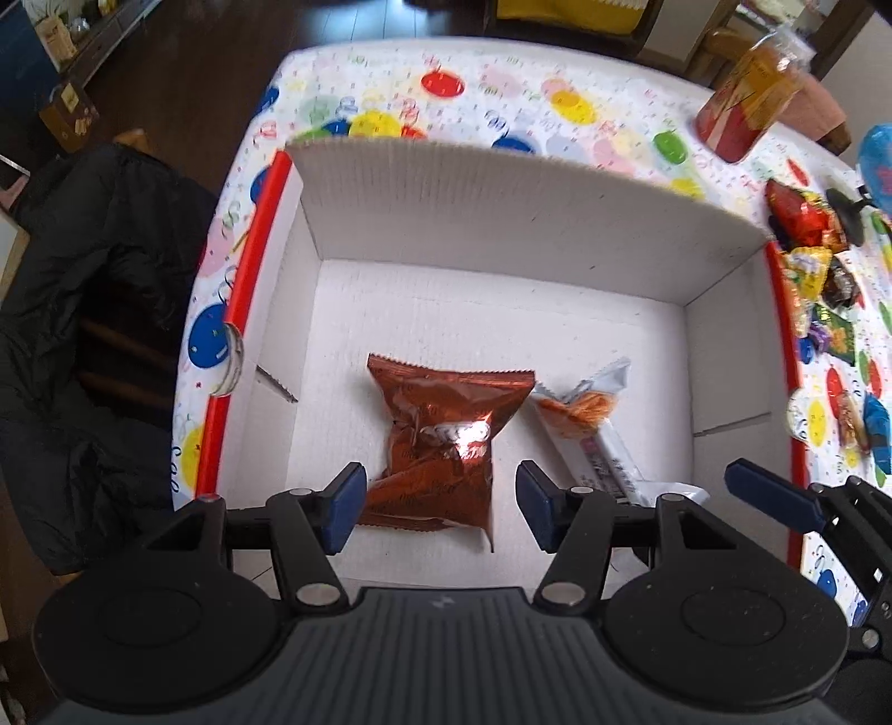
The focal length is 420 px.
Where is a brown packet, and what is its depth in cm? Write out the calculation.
Position in the image: (435, 484)
Edges: (434, 530), (451, 371)
Size in the image = sqrt((451 - 434)^2 + (530 - 371)^2) = 160 px
True size ≈ 8.2 cm
Distance = focal length * true size / size in the image = 420 * 8.2 / 160 = 21.5 cm
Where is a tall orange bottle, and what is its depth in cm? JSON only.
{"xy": [741, 109], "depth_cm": 27.7}
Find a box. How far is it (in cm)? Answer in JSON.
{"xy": [453, 257], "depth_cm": 26.1}
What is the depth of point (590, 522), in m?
0.09
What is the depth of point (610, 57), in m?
1.42
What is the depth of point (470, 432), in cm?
19.9
